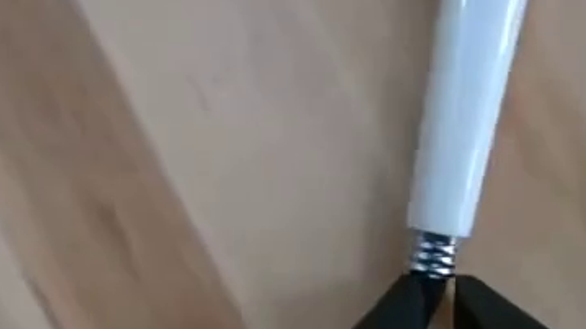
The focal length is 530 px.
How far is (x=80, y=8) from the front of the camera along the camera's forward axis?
4.53 inches

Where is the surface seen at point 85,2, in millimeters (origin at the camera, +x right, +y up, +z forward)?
(-40, 31, 115)

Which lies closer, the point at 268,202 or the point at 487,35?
the point at 487,35

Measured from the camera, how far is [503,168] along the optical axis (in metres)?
0.10

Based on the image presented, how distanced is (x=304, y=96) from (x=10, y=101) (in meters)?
0.06

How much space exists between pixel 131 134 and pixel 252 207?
0.03m

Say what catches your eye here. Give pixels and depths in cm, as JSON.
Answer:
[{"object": "white-handled utensil", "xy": [480, 62], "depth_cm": 8.6}]

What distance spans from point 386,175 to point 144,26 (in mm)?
55

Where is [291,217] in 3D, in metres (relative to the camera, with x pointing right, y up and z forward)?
(0.000, -0.011, 0.107)

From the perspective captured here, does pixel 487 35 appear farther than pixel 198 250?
No

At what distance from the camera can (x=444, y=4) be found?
0.292 ft

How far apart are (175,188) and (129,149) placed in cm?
1.2

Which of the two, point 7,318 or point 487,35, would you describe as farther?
point 7,318

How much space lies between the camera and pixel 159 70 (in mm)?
112

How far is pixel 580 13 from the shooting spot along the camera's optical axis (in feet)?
0.30

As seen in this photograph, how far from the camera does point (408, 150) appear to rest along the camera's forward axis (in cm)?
10.0

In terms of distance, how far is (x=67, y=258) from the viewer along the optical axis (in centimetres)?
11.9

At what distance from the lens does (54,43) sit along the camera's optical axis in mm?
117
